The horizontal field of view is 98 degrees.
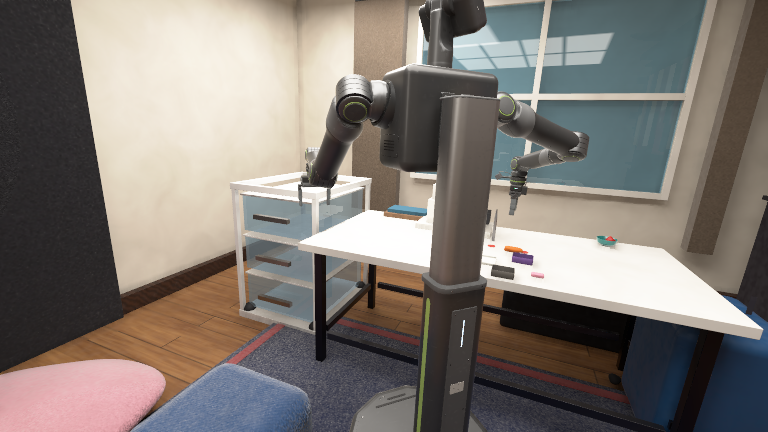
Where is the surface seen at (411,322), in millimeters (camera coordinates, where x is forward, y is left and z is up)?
(2374, -195, -756)

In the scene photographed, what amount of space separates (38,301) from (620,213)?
4.182m

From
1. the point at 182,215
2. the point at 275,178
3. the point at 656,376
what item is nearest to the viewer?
the point at 656,376

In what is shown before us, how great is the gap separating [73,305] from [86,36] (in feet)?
5.315

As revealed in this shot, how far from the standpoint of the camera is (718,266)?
2765 mm

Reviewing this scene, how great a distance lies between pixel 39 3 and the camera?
1717 mm

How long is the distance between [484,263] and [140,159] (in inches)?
95.84

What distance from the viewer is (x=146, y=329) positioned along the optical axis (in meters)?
2.174

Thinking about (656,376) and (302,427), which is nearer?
(302,427)

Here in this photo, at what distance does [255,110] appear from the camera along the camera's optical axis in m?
3.328

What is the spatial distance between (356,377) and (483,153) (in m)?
1.455

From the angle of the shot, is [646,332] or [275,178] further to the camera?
[275,178]

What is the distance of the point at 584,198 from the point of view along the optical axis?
3.029 meters

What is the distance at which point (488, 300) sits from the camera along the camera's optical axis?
107.68 inches

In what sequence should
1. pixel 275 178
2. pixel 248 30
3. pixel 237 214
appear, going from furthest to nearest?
pixel 248 30 > pixel 275 178 > pixel 237 214

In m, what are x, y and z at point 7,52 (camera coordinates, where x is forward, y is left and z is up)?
(1.635, 1.840, 0.799)

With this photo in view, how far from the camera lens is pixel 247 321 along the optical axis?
230.7cm

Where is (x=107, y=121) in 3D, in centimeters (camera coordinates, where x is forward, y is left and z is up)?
(216.5, 178.9, 61.2)

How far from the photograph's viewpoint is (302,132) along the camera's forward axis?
4003mm

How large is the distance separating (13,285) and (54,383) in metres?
0.740

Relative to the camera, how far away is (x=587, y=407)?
4.582 feet

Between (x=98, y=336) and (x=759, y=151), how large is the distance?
188.76 inches

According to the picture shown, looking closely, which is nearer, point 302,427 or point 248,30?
point 302,427
